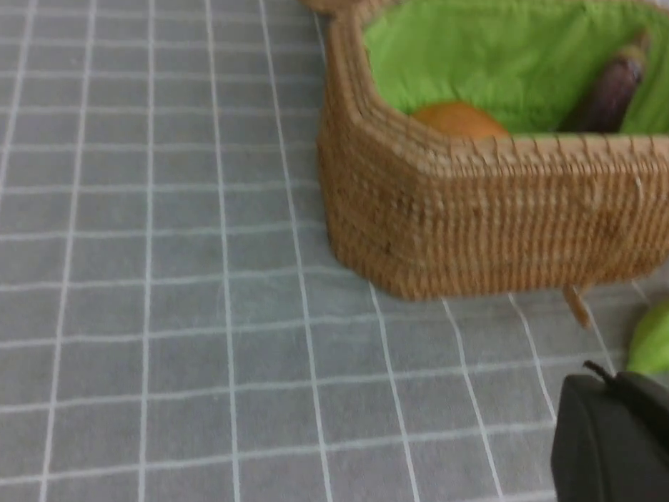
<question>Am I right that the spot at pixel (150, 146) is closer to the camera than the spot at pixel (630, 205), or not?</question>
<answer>no</answer>
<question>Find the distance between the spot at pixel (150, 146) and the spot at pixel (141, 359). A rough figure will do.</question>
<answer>Straight line: 174 millimetres.</answer>
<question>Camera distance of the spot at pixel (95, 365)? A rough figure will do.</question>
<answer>Maybe 376 millimetres.</answer>
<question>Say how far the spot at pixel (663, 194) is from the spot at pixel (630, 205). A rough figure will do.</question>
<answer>Just about 19 millimetres.</answer>
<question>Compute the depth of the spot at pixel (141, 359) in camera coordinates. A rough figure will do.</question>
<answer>Roughly 382 millimetres.</answer>
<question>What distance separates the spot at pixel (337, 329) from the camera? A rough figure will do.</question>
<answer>The depth is 409 millimetres.</answer>
